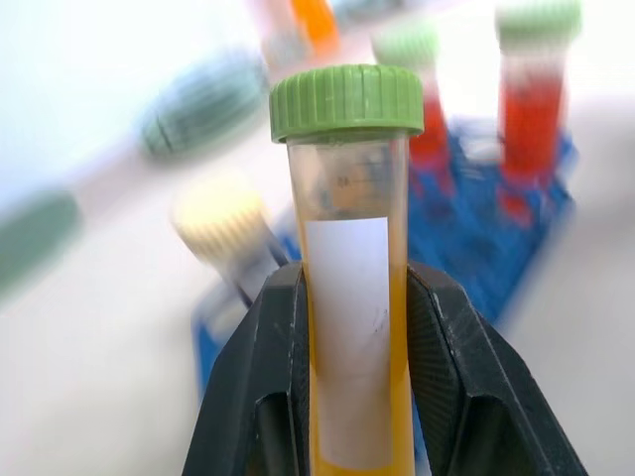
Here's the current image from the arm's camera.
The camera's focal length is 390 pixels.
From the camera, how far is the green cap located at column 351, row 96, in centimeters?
about 7.2 centimeters

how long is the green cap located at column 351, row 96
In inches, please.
about 1.2 inches

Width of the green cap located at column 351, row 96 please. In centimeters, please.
about 1.1 centimeters

